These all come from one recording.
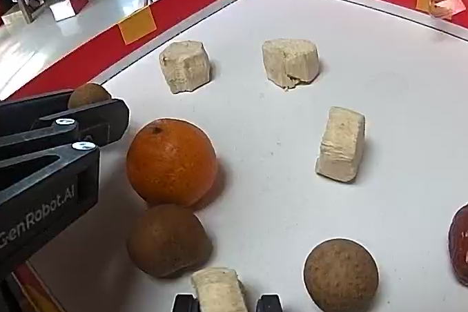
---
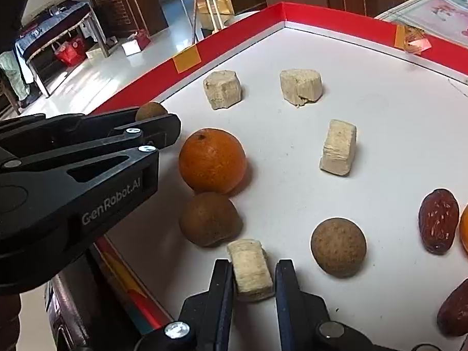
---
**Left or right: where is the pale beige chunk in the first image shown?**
right

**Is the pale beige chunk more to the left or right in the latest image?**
right

